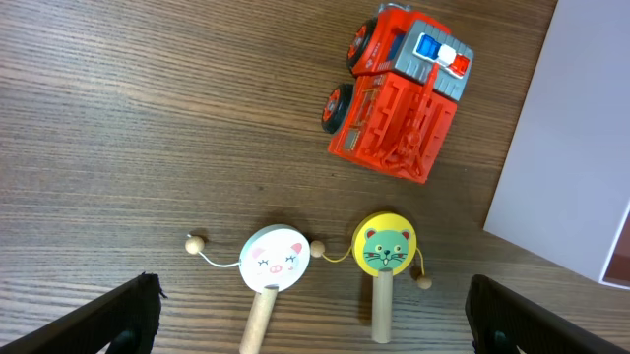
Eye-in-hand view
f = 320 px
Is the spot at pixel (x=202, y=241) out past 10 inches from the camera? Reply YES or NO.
NO

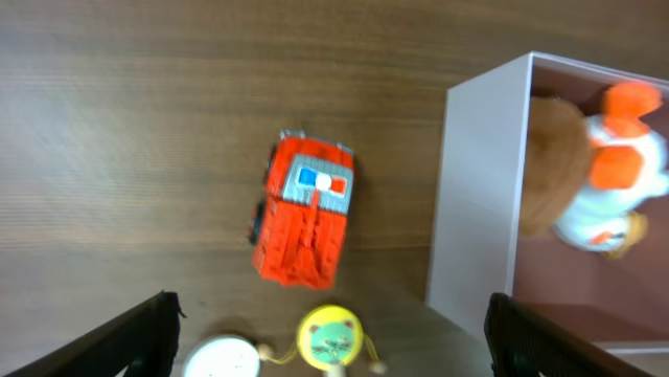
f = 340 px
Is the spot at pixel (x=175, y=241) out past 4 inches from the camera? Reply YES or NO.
YES

